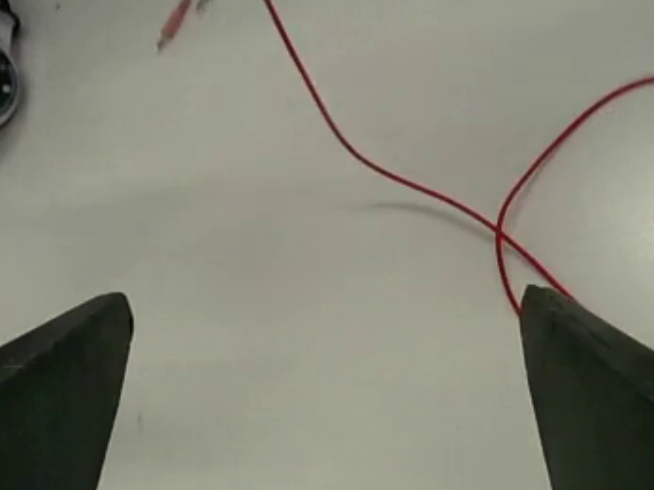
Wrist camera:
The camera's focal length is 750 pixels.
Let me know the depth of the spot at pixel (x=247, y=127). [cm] Approximately 50.3cm
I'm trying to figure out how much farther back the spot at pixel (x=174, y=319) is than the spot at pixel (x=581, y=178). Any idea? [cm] Approximately 10.5cm
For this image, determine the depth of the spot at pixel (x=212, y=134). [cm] Approximately 51.7cm
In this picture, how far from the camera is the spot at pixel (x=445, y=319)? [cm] Approximately 40.6cm
